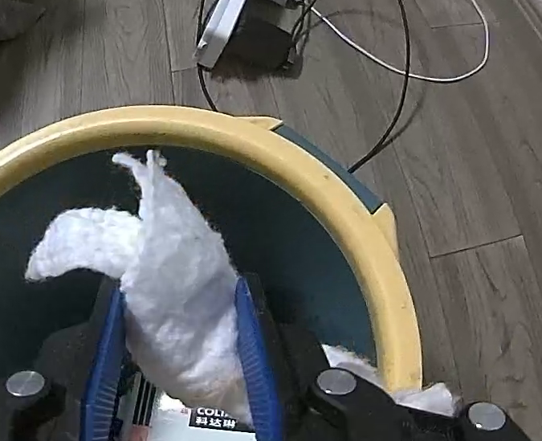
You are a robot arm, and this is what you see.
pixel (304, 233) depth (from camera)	0.245 m.
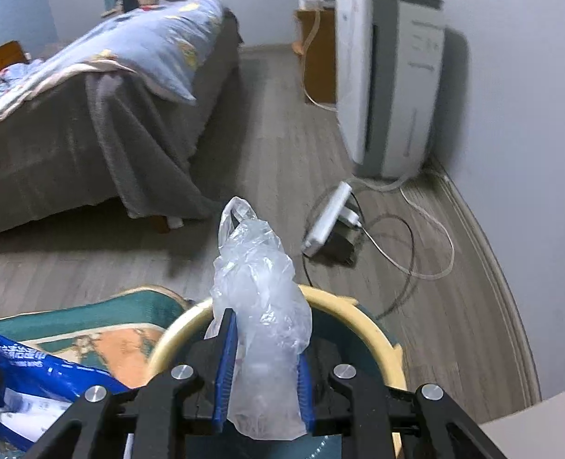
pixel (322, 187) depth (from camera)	0.852 m.
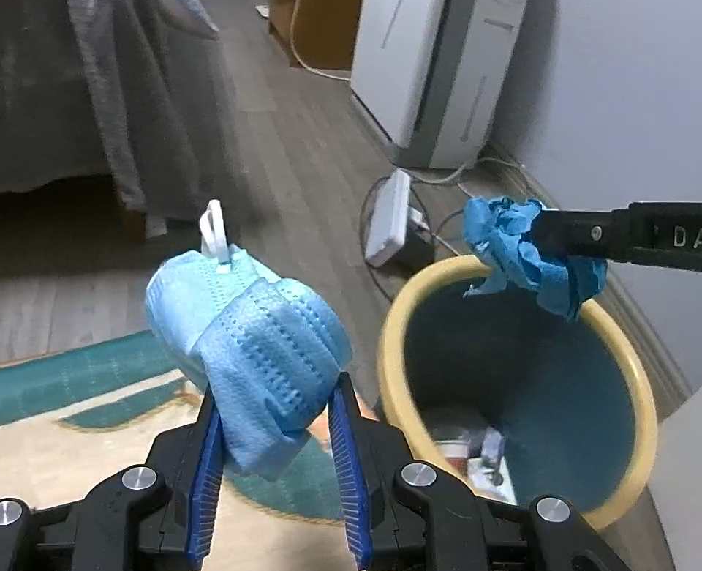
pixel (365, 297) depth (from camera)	0.715 m.
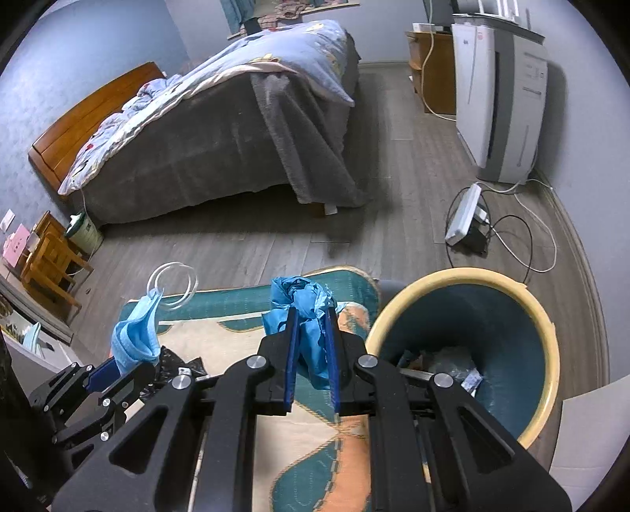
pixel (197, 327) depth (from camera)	0.348 m.
